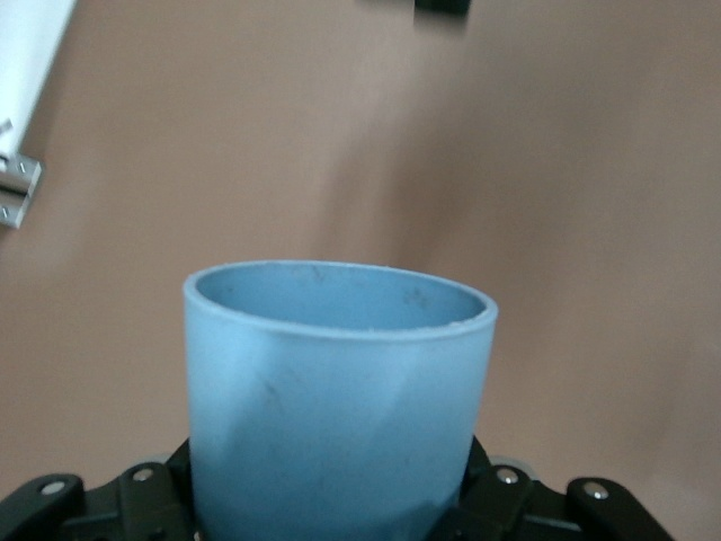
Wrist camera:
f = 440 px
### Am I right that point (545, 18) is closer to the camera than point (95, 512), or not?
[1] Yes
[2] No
2

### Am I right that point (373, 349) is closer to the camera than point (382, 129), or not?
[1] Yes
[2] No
1

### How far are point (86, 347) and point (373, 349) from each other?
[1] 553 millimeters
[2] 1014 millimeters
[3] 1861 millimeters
1

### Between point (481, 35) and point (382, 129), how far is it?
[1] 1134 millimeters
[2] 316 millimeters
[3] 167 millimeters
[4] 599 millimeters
3

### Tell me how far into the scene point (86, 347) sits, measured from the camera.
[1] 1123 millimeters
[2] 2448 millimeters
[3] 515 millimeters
3

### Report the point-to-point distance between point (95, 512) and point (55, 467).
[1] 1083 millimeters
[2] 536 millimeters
2

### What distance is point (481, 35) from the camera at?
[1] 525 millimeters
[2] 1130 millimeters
1

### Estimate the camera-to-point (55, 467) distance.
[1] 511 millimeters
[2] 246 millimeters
1

